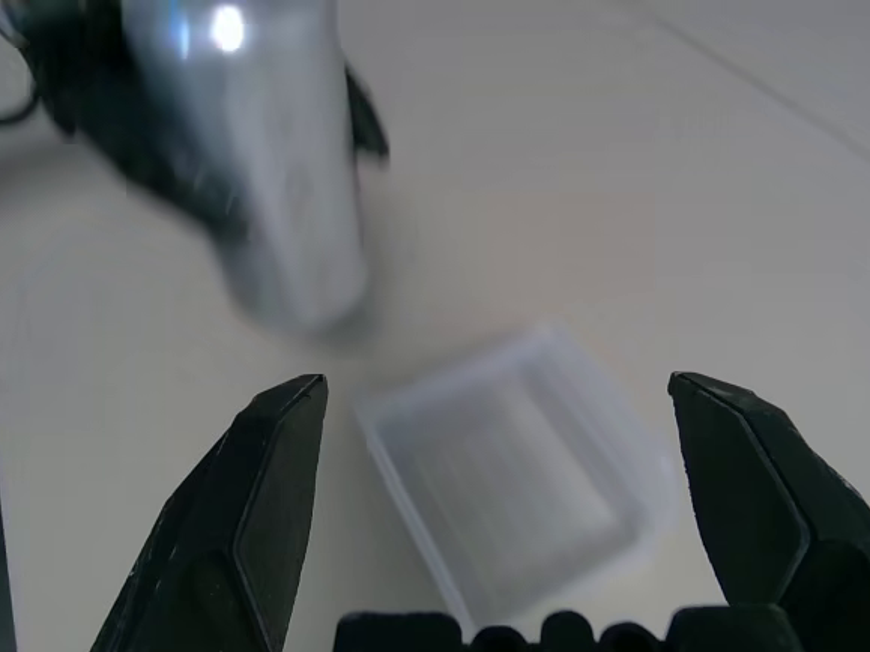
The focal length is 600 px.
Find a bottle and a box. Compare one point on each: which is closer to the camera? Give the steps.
Bottle: pixel (275, 167), depth ~ 18.6 cm
Box: pixel (510, 481), depth ~ 27.2 cm
Compare the depths: 18.6 < 27.2
Closer: bottle
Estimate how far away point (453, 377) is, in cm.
30.4
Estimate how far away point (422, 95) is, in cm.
49.9
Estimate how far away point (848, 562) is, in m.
0.074
